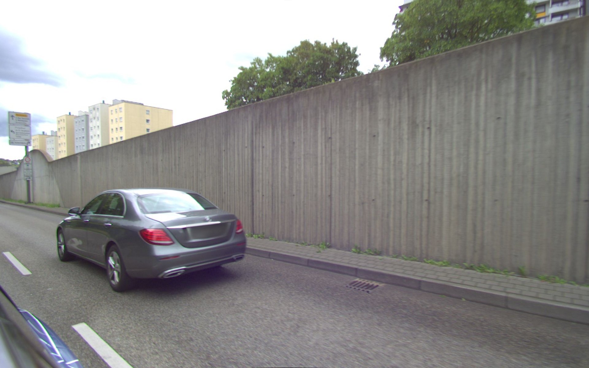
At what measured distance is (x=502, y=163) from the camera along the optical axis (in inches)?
170

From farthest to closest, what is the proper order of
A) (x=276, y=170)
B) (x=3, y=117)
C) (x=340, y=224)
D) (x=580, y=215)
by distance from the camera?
(x=3, y=117) → (x=276, y=170) → (x=340, y=224) → (x=580, y=215)

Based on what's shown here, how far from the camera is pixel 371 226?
559 cm

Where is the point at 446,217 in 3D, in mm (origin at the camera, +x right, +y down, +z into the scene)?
(2469, 532, 4823)

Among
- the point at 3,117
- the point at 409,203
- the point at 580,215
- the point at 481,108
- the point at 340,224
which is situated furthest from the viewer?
the point at 3,117

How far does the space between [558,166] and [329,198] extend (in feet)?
11.5

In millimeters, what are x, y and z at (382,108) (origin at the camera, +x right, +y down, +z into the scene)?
(1658, -1303, 5492)

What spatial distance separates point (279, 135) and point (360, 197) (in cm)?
240

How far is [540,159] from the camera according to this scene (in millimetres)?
4054

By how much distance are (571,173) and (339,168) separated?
3380mm

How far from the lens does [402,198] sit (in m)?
5.27

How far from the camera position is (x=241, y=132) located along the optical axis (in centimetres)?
789

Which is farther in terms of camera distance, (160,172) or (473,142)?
(160,172)

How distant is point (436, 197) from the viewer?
490 cm

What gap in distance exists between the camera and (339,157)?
604 cm

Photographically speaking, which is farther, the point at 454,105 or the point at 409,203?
the point at 409,203

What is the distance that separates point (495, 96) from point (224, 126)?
20.2 ft

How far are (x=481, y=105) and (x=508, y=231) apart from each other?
1.79m

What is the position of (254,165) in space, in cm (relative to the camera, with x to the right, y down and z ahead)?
(-89, -43, 757)

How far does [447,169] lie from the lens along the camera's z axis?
188 inches

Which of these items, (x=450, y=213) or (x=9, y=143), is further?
(x=9, y=143)

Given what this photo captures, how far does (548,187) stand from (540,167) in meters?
0.27

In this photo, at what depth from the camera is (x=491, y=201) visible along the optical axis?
4.40 metres
